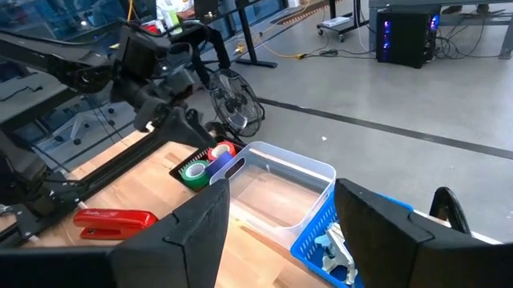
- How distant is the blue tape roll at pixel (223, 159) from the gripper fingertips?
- The gap is 17.7 inches.
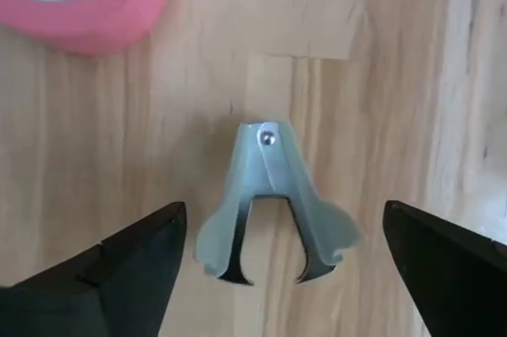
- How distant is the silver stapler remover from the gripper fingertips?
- The gap is 0.6 inches.
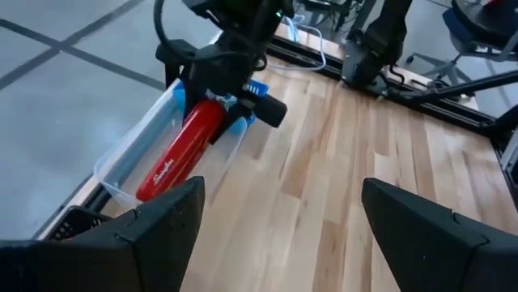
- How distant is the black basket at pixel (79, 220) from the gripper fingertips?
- The gap is 12.8 inches.
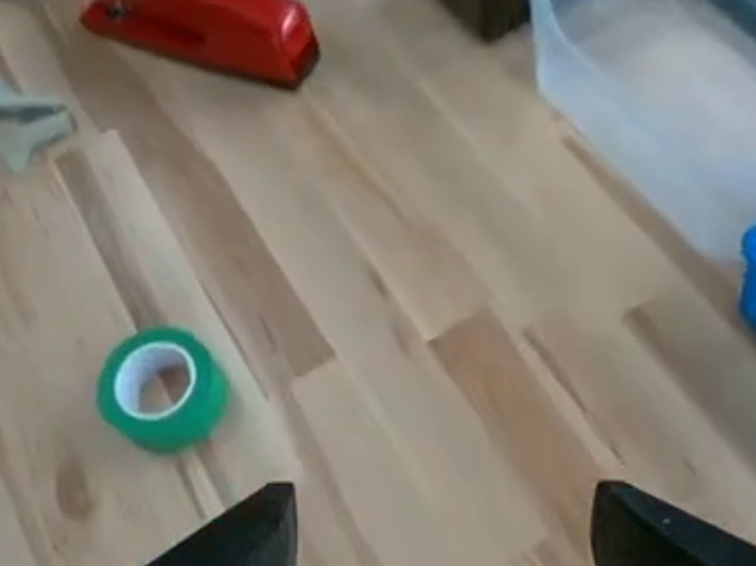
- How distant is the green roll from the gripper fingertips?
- The gap is 11.9 inches.
